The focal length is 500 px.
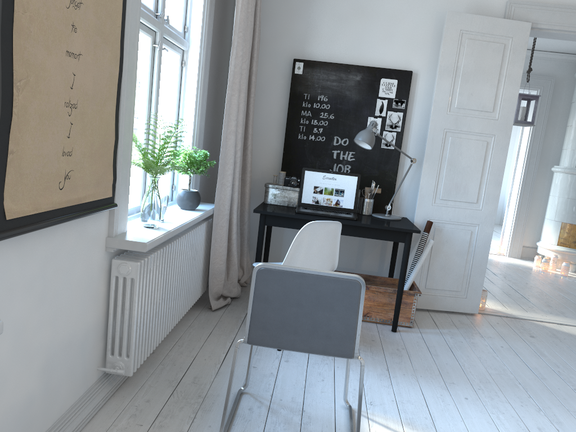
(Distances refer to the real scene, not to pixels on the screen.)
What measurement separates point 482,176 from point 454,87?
74cm

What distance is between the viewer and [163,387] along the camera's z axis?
2439 mm

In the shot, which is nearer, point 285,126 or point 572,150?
point 285,126

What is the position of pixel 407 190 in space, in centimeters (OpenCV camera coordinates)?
(99, -29, 414)

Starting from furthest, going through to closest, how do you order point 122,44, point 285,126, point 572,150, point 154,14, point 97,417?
point 572,150 → point 285,126 → point 154,14 → point 97,417 → point 122,44

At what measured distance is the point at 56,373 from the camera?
1883 millimetres

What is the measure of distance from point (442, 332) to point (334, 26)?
251 centimetres

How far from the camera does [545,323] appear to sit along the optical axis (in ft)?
13.8

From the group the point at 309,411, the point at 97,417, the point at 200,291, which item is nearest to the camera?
the point at 97,417

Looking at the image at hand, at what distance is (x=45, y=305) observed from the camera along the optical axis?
5.71ft

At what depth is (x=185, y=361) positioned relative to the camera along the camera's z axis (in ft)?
9.00

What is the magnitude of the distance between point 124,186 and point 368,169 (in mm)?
2318

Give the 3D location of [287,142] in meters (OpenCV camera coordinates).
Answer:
(0.00, -0.68, 4.10)

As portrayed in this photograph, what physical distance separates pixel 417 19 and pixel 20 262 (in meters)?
3.47

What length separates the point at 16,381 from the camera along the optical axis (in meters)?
1.62

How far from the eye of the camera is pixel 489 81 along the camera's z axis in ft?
12.6

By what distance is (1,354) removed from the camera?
153 centimetres

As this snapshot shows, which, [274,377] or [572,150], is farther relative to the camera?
[572,150]

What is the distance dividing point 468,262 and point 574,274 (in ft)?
10.5

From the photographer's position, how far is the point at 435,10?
12.8 ft

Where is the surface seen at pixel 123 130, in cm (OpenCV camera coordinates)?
(-71, -41, 216)

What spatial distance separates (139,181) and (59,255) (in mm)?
1056
